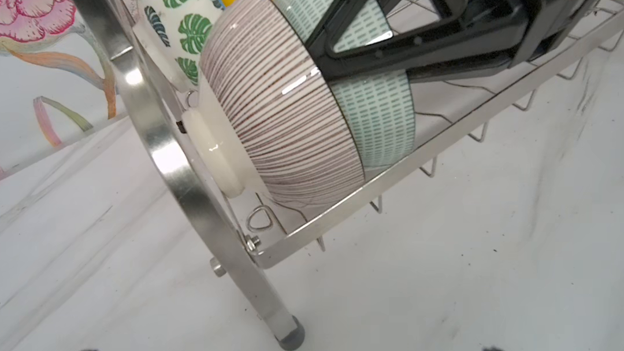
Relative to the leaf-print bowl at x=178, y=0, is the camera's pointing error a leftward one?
No.
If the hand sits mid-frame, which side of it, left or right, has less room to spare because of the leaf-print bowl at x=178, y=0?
Left.
